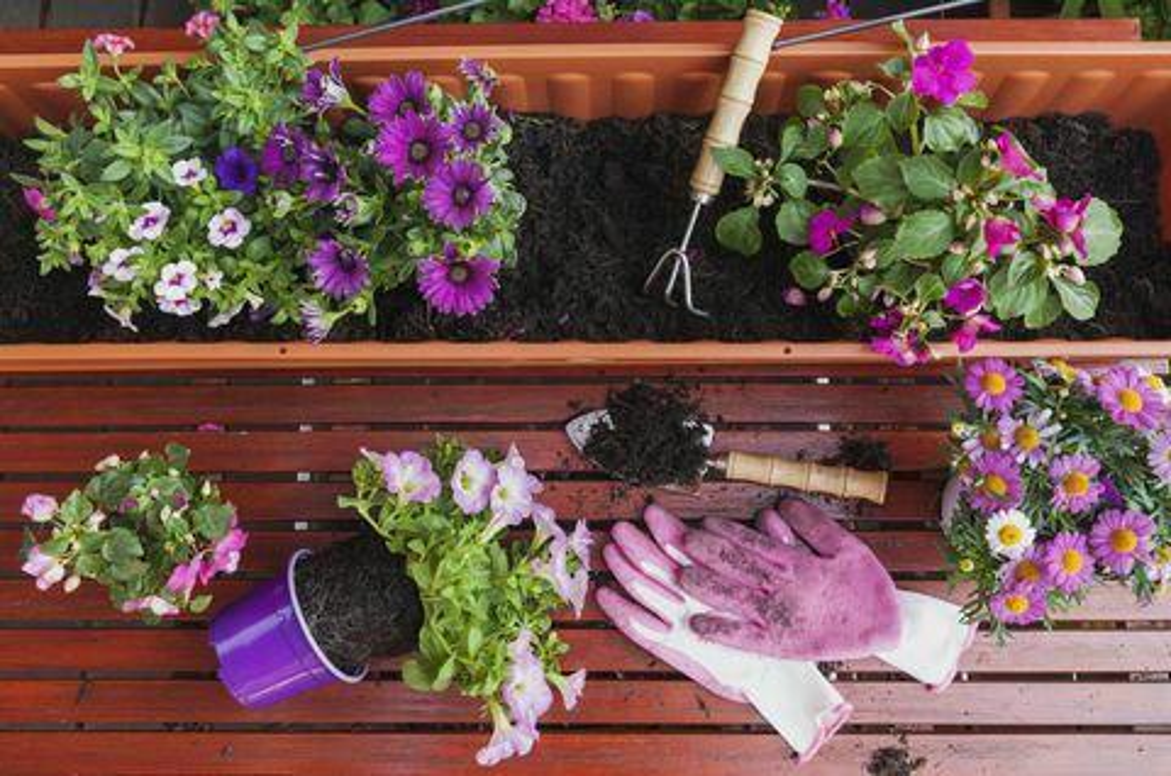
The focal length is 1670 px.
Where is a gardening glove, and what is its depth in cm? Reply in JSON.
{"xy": [708, 660], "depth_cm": 122.3}
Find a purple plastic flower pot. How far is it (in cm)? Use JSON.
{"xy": [272, 645], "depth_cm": 115.5}
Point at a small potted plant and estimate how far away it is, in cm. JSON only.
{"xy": [423, 596], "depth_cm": 112.5}
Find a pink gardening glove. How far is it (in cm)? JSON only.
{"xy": [791, 589], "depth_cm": 123.1}
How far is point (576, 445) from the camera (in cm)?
124.8
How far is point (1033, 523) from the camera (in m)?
1.143
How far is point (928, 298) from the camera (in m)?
1.124
